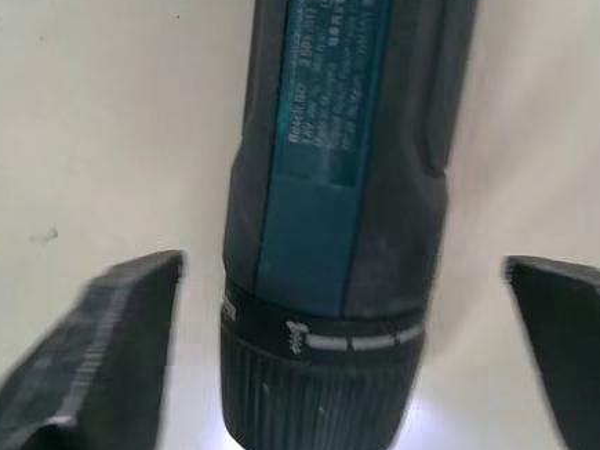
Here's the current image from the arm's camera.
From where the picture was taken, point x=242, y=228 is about 3.5 in away.
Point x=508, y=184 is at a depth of 4.1 in.
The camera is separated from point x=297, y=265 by 3.3 in.
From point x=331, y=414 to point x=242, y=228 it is 1.4 in.
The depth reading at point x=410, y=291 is 3.4 in.
